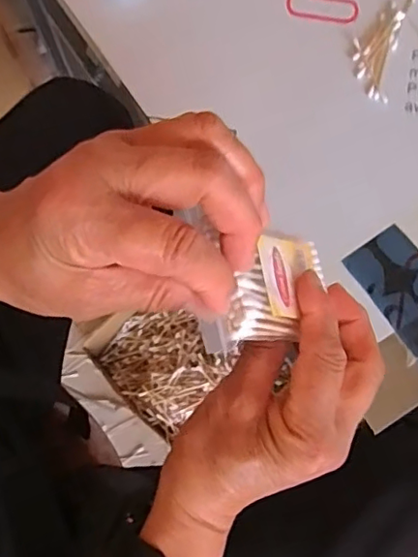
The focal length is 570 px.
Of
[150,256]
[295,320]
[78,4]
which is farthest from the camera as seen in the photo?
[78,4]

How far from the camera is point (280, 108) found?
535 millimetres

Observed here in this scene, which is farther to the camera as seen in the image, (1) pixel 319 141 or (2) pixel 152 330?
(2) pixel 152 330

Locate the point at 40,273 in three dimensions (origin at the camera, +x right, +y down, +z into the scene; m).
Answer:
(-0.064, -0.001, 0.220)

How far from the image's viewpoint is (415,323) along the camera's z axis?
18.33 inches

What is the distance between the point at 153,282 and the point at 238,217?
4.5 centimetres

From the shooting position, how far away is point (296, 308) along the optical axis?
270mm

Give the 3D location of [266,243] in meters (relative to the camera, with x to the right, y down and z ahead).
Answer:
(0.027, -0.016, 0.270)

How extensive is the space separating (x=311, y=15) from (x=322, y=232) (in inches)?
9.01

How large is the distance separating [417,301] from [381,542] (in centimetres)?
19.2

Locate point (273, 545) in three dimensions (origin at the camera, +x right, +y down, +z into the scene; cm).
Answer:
(4.9, 20.2, 41.8)

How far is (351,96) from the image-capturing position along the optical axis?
534 millimetres

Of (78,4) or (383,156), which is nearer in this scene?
(383,156)

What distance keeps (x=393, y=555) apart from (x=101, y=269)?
0.324 m

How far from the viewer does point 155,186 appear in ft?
0.698

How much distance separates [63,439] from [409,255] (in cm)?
32.6

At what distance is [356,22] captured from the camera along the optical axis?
1.833 feet

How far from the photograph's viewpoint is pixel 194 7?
568 millimetres

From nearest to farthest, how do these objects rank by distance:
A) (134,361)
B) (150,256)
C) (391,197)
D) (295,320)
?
(150,256) < (295,320) < (391,197) < (134,361)

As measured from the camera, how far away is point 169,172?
8.27 inches

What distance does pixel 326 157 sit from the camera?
1.683 ft

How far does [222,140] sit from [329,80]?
0.363 meters
